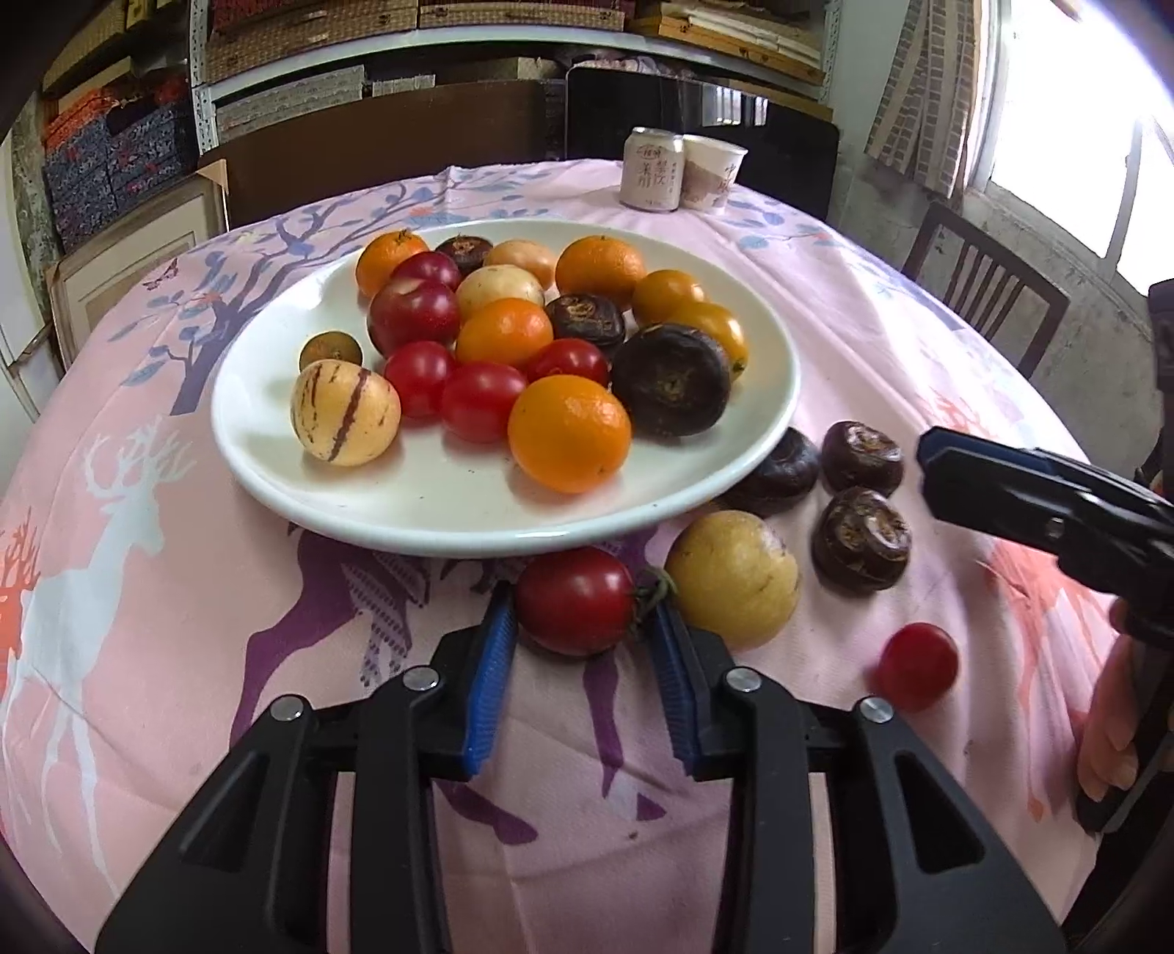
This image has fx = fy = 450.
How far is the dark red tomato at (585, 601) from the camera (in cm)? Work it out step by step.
Actual size ≈ 3.0 cm
Edges: (517, 614), (634, 593)
Size in the image = sqrt((634 - 517)^2 + (614 - 593)^2) = 119 px
Depth = focal length * actual size / size in the image = 450 * 3.0 / 119 = 11.3 cm
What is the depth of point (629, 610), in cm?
11.0
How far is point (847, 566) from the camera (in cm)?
13.5
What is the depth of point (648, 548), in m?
0.151
